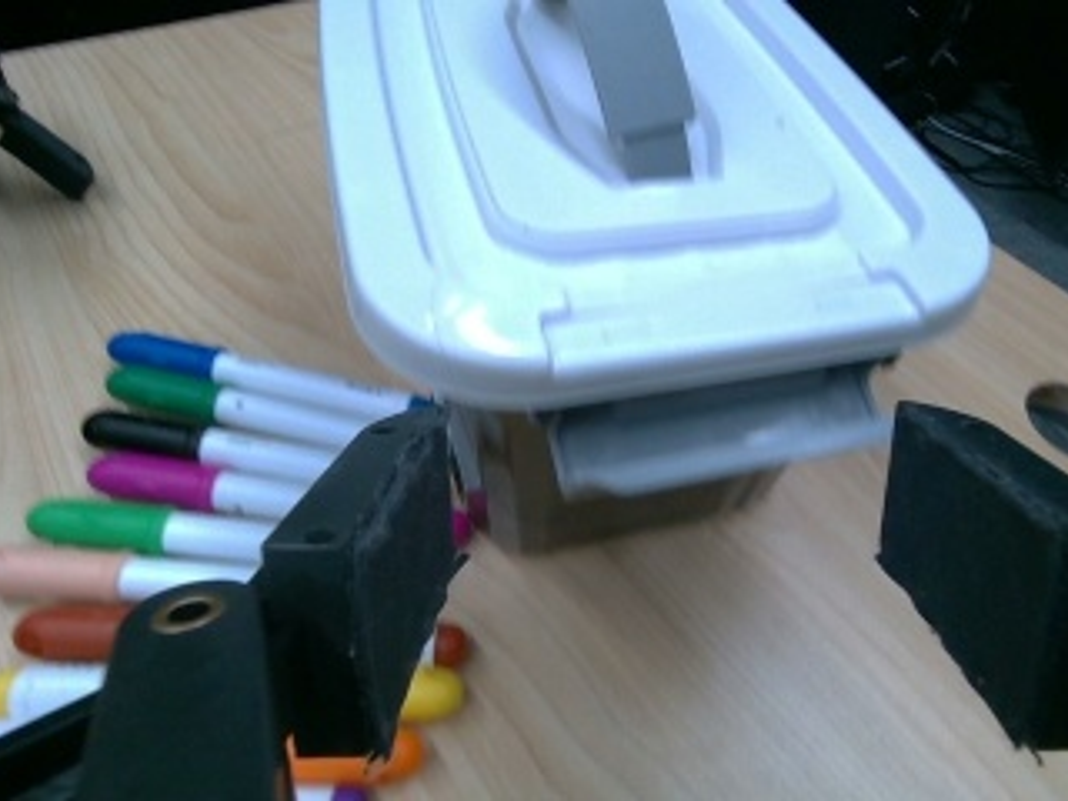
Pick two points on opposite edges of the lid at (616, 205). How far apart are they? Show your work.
Actual size ≈ 16.5 cm
Edge pixels: (338, 205), (966, 205)
Size in pixels = 966 - 338 = 628 px
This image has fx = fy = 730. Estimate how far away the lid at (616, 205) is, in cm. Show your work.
Distance = focal length · actual size / size in pixels = 730 · 16.5 / 628 = 19.2 cm
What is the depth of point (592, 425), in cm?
17.7
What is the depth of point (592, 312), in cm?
16.2
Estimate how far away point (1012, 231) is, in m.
1.548
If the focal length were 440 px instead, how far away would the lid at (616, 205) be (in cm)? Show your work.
Distance = focal length · actual size / size in pixels = 440 · 16.5 / 628 = 11.6 cm
